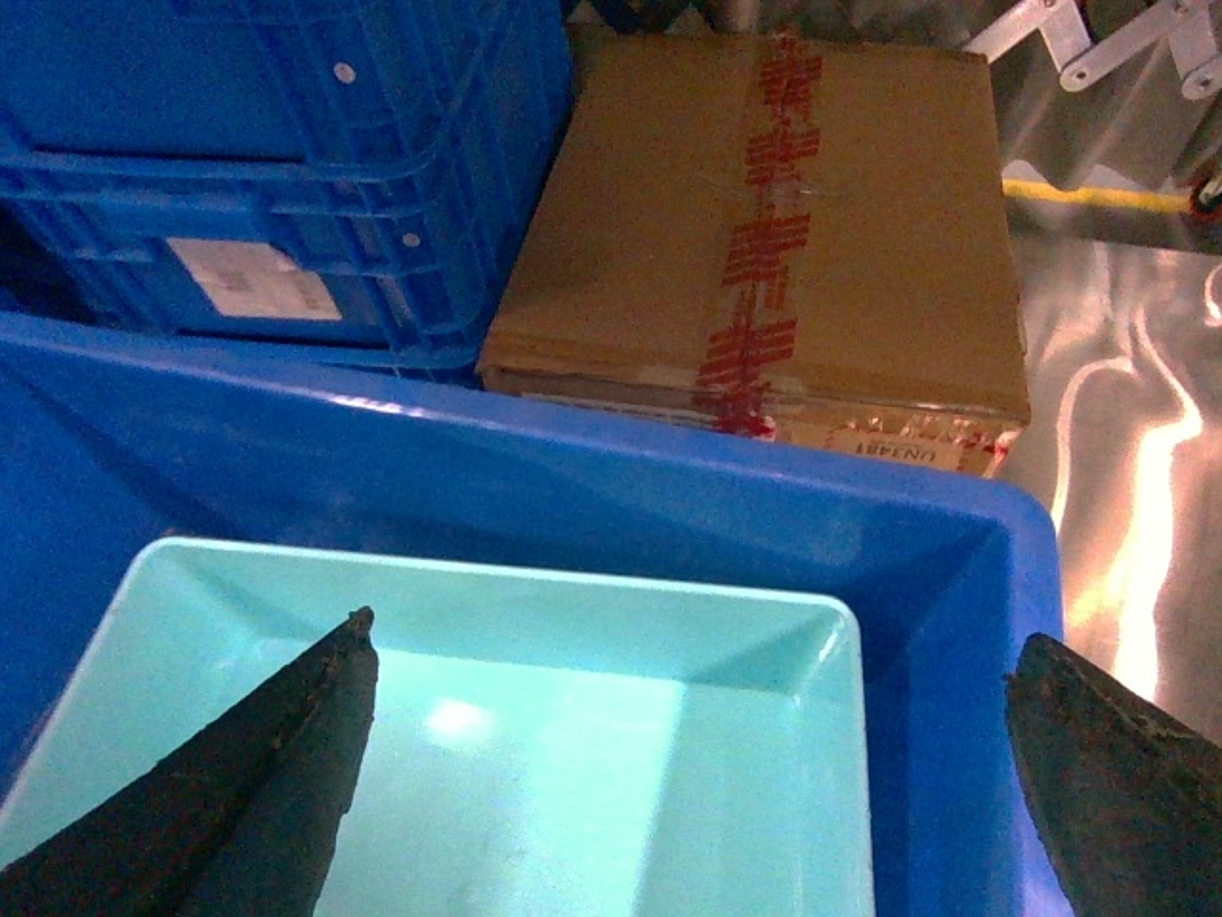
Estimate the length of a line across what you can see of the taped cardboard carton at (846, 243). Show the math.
Actual span ≈ 38.2 cm
Opposite edges: (543, 192), (1016, 272)
Span in pixels = √((1016 − 543)² + (272 − 192)²) = 480 px
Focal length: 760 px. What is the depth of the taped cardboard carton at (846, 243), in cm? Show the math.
Distance = focal length × actual span ÷ span in pixels = 760 × 38.2 ÷ 480 = 60.5 cm
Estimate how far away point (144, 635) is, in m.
0.341
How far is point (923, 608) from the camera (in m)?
0.315
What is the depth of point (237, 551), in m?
0.340
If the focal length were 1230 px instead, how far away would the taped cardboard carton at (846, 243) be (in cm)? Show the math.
Distance = focal length × actual span ÷ span in pixels = 1230 × 38.2 ÷ 480 = 97.9 cm
